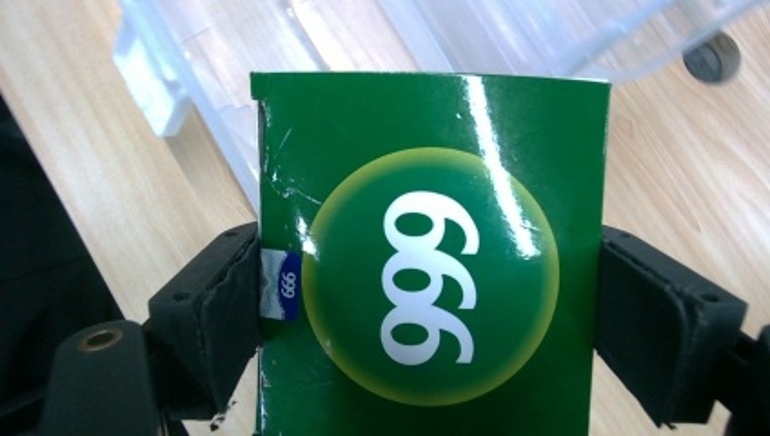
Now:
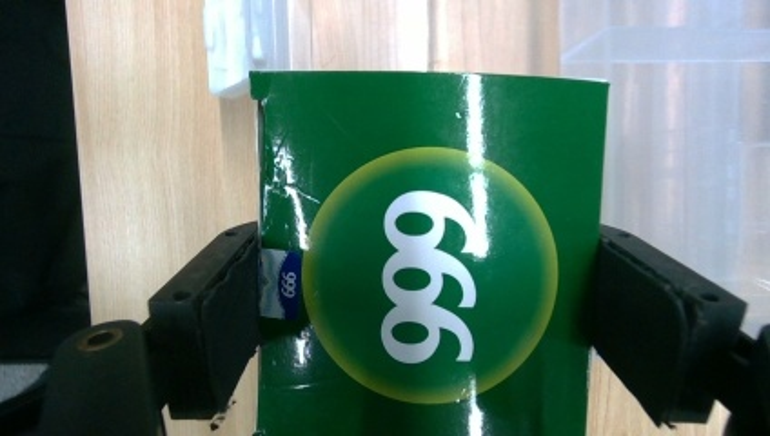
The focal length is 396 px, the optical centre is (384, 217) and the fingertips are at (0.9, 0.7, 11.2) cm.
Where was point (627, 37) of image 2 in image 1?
out of view
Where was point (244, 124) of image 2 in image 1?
[201, 157]
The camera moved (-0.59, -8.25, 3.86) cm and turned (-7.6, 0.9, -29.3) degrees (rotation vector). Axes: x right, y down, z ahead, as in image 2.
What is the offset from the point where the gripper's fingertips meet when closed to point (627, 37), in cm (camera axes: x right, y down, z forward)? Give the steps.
In image 1: out of view, so can't triangulate
Depth by eye ≈ 26.6 cm
Right of the camera ≈ 16.5 cm
Down from the camera ≈ -12.3 cm
From the fingertips = (right, down, depth) − fingertips = (16.5, -12.3, 26.6) − (0.9, 0.7, 11.2) = (15.6, -13.0, 15.4) cm
Between the fingers? no
